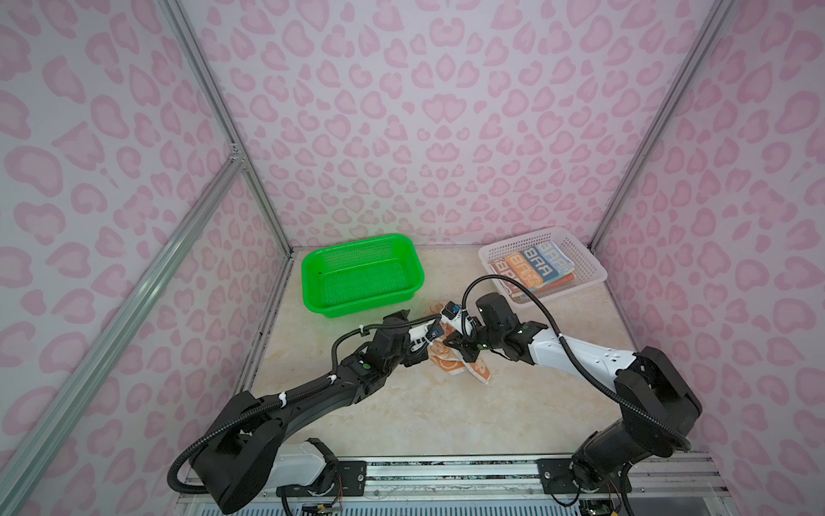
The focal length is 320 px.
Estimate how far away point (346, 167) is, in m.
1.015
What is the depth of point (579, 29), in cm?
75.5
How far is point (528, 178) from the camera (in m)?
1.050
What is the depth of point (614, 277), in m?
1.158
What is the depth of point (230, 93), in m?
0.846
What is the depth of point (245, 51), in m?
0.775
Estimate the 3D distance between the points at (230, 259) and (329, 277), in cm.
30.9
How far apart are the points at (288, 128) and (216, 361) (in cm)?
67.8
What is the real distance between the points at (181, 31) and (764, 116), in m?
1.247
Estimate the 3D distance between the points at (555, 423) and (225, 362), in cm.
91.6
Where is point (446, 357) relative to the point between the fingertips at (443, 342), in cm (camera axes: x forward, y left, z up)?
6.8, -1.4, -5.6
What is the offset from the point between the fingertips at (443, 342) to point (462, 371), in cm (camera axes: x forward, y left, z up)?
3.7, -5.5, -8.8
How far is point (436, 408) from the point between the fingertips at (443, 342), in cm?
17.7
